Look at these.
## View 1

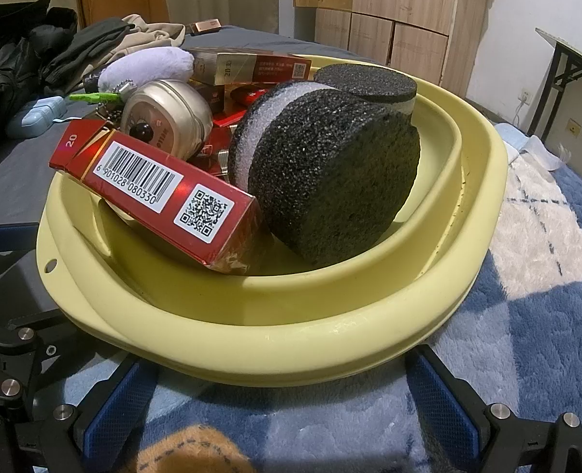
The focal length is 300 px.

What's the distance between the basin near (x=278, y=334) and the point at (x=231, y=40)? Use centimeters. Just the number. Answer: 53.3
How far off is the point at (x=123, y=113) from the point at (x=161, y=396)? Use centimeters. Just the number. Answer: 13.5
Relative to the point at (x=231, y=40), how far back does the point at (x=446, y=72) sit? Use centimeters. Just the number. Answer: 86.9
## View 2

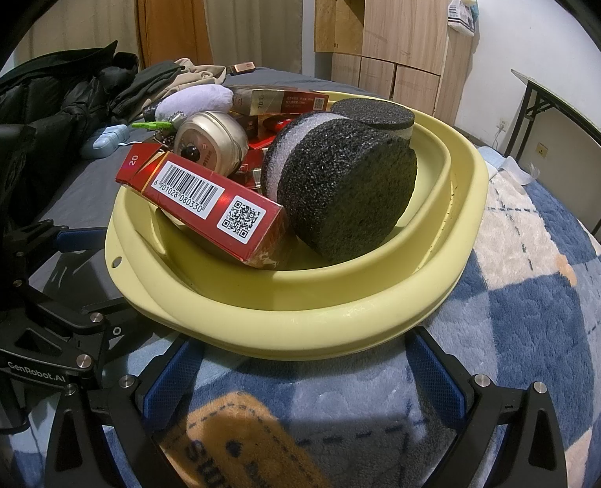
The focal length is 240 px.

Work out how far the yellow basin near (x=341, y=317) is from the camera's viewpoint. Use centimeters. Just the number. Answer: 6.9
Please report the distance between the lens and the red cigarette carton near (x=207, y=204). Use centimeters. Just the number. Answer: 7.9
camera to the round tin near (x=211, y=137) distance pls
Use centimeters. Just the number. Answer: 11.6
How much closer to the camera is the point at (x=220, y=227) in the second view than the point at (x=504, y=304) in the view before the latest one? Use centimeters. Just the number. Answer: 3.8
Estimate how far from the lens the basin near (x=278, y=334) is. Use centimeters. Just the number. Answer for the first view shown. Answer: 7.4
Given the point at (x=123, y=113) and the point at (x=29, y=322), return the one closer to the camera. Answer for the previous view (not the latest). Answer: point at (x=29, y=322)
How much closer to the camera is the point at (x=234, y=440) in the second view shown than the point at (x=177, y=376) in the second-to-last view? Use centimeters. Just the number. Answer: 2.4
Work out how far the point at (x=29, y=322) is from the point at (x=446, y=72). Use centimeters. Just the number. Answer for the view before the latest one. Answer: 183.3
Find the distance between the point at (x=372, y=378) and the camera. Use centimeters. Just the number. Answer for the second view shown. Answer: 9.3
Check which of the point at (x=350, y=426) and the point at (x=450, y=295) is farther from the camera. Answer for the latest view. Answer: point at (x=450, y=295)
